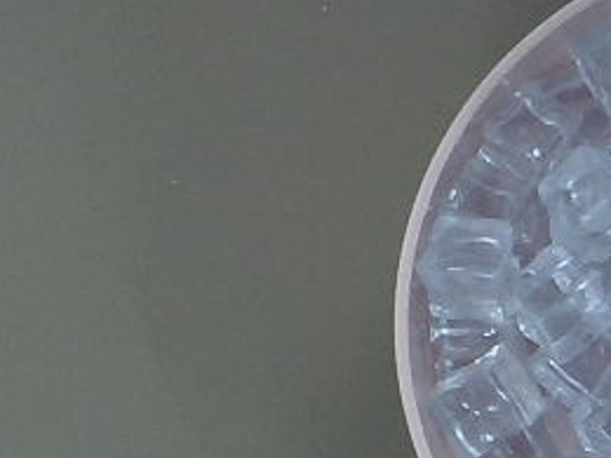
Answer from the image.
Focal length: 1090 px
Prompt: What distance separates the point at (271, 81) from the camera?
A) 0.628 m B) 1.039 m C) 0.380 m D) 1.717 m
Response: C)

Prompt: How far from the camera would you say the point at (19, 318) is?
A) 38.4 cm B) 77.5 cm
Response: A)

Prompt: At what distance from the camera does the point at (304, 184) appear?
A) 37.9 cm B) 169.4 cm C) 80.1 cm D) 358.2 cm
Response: A)

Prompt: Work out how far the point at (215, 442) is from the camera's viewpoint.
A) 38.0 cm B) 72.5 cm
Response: A)

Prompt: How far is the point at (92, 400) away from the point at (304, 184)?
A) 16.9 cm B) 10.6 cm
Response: B)

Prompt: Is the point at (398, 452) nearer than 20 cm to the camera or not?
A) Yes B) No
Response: B)

